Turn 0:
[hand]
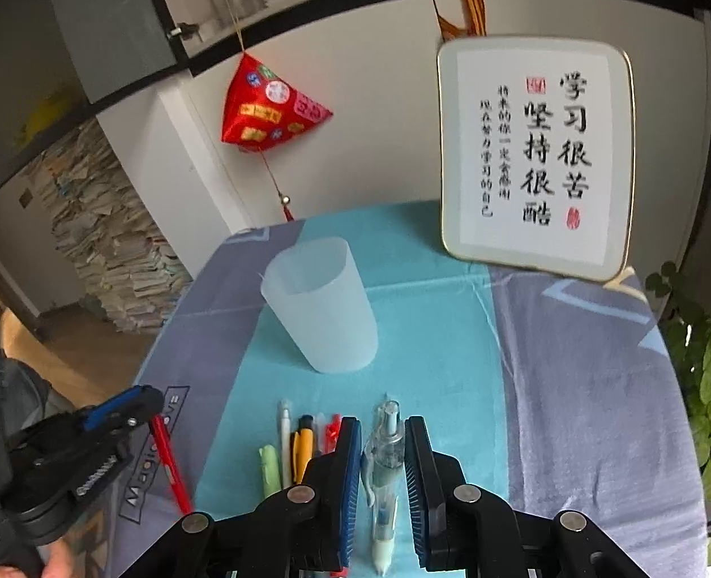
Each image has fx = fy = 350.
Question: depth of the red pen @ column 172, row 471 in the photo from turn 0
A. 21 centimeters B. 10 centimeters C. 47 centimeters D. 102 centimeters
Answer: A

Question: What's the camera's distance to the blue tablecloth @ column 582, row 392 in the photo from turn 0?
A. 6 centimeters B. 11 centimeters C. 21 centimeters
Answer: C

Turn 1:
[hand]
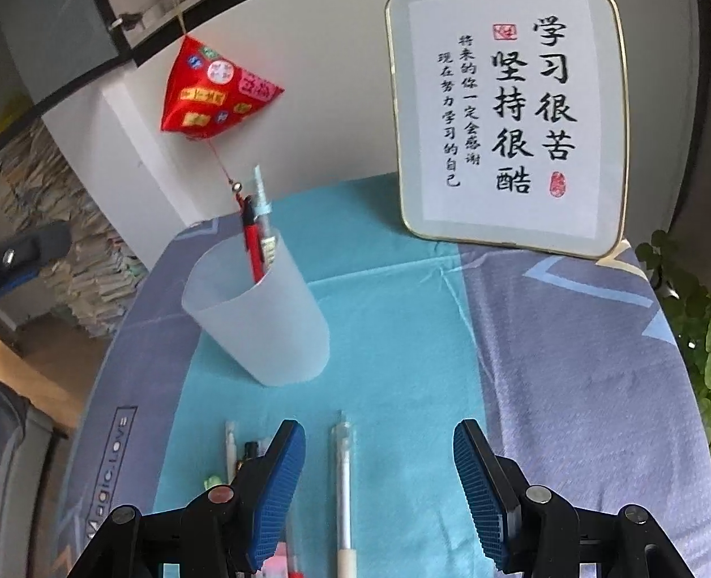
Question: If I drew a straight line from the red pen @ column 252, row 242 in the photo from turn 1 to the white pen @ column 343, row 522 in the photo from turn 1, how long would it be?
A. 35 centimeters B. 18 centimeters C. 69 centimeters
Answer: B

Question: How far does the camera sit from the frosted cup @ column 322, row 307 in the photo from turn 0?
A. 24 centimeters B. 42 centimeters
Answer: A

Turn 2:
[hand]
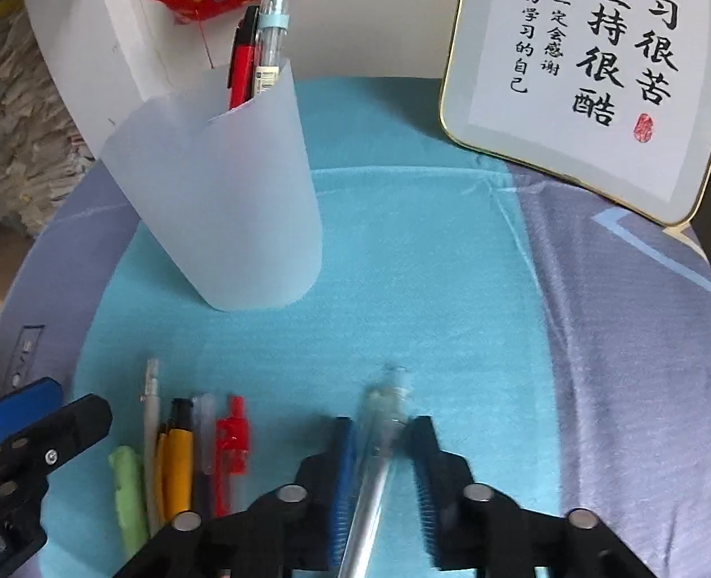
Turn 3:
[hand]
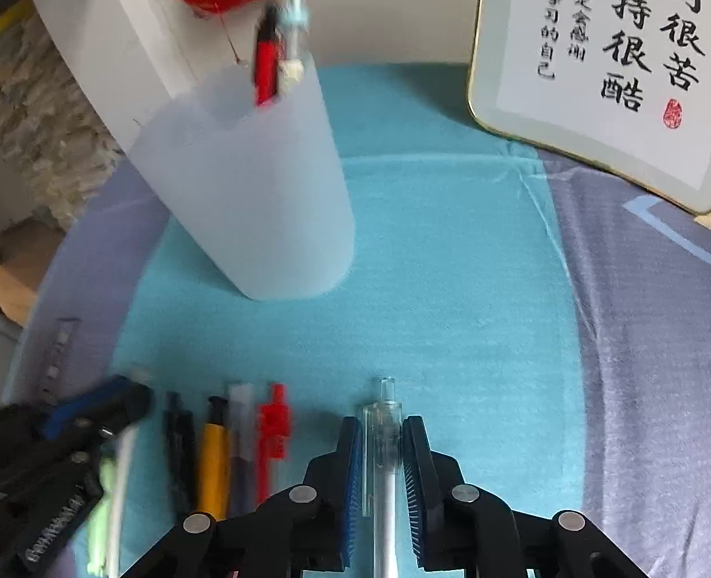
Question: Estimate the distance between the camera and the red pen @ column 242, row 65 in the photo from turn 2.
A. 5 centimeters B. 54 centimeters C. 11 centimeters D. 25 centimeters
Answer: C

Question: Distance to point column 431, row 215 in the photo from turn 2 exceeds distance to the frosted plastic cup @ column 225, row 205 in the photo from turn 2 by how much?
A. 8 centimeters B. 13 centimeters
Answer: A

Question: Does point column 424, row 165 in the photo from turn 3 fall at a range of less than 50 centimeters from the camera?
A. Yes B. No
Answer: A

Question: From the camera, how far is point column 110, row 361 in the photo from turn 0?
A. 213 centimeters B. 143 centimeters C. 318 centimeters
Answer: B

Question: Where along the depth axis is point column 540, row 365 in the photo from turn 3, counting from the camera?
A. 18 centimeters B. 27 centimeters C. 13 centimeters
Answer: C

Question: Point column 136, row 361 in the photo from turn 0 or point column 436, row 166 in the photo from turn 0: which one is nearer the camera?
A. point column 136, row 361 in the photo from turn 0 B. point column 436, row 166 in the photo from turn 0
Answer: B

